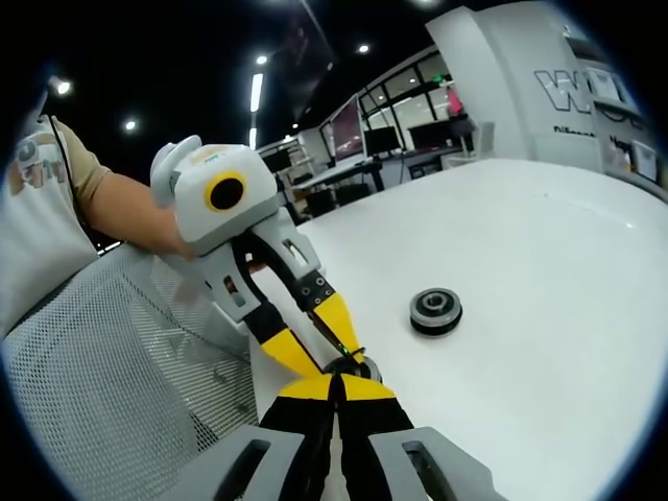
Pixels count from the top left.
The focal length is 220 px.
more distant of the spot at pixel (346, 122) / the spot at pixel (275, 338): The spot at pixel (346, 122)
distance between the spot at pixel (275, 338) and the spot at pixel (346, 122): 32.9 in
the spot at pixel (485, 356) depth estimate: 4.7 in
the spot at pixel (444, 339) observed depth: 5.8 in
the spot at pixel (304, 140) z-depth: 168.7 in
